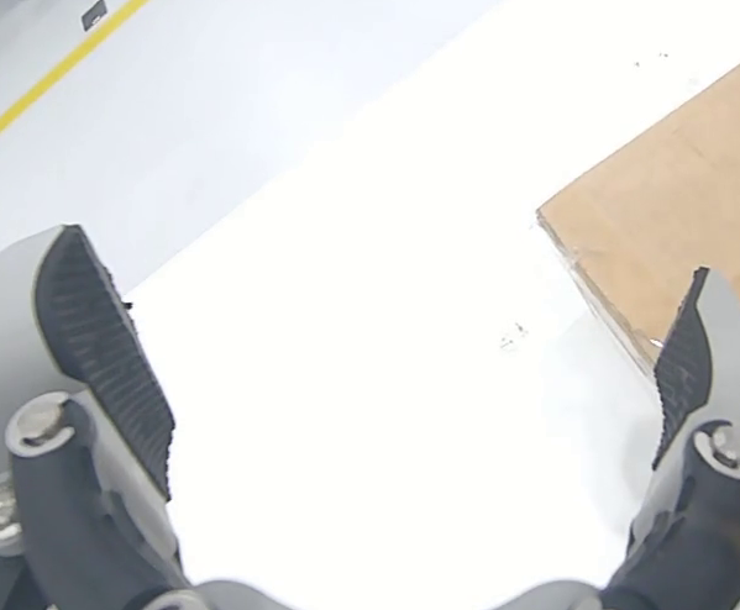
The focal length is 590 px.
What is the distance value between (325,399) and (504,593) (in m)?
0.195

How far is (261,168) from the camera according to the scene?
4.909 feet

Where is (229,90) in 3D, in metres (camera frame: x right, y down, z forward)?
(-0.402, -0.609, 1.648)

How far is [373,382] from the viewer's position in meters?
0.481

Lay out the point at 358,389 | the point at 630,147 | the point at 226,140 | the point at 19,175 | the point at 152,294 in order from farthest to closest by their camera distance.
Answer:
the point at 19,175
the point at 226,140
the point at 152,294
the point at 358,389
the point at 630,147

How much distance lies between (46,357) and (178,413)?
0.498 metres

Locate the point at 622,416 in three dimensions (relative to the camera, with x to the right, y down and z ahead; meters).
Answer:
(0.167, 0.074, 0.391)

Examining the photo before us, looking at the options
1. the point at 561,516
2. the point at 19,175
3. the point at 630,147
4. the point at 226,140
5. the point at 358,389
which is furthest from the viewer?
the point at 19,175

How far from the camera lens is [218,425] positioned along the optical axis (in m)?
0.539

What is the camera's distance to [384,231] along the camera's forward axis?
1.696ft

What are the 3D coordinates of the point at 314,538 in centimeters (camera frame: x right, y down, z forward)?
(-4.2, 17.6, 46.6)

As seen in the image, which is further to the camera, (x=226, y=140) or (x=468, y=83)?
(x=226, y=140)

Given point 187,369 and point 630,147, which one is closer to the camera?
point 630,147

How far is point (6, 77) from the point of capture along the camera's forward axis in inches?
90.32

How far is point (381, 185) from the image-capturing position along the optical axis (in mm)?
532

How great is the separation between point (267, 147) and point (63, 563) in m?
1.519

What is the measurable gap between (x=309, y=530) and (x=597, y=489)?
0.217 m

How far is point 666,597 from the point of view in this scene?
0.069 metres

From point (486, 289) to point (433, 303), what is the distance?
4.5 centimetres

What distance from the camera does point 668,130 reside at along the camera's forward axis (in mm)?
260

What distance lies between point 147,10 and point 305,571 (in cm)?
208.3

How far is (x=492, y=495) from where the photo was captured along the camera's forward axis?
1.364 feet

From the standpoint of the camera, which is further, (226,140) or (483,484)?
(226,140)
